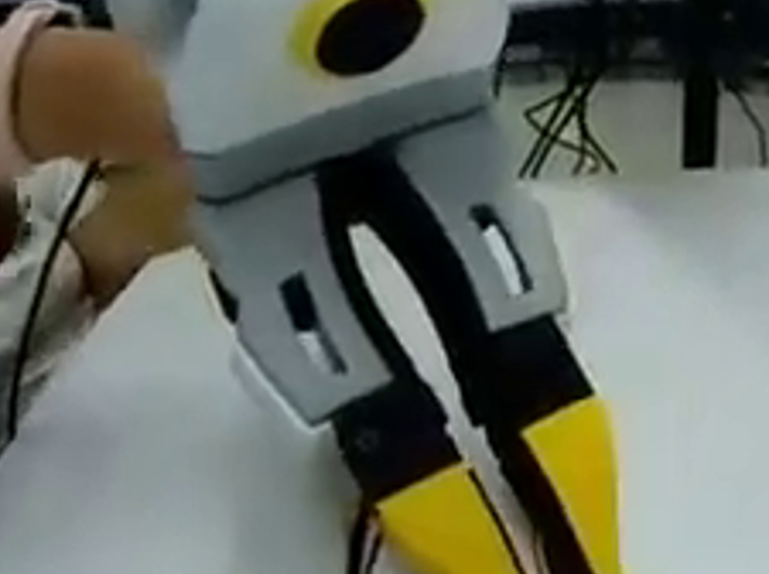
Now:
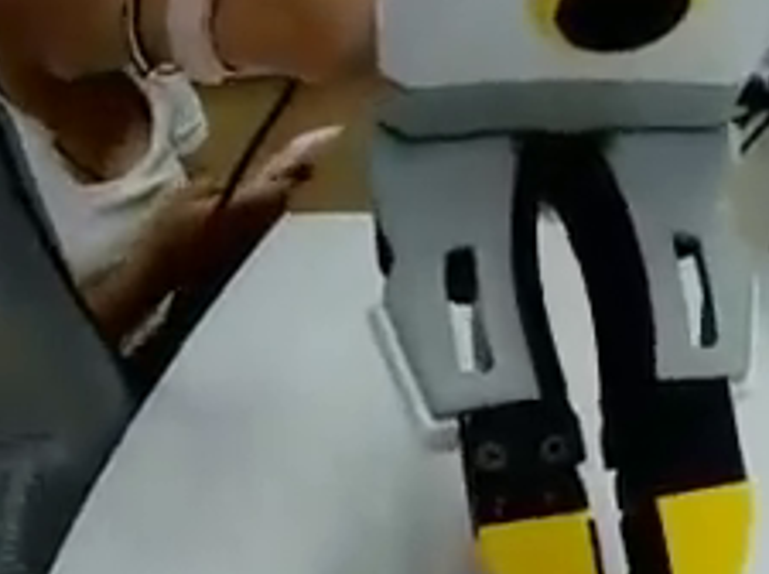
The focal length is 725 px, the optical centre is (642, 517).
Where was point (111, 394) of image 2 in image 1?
out of view
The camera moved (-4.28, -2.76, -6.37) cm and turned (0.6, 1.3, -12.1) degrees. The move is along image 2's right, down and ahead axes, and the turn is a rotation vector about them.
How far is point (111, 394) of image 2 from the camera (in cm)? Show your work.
Match in image 1: out of view, so can't triangulate
Depth by eye ≈ 26.2 cm
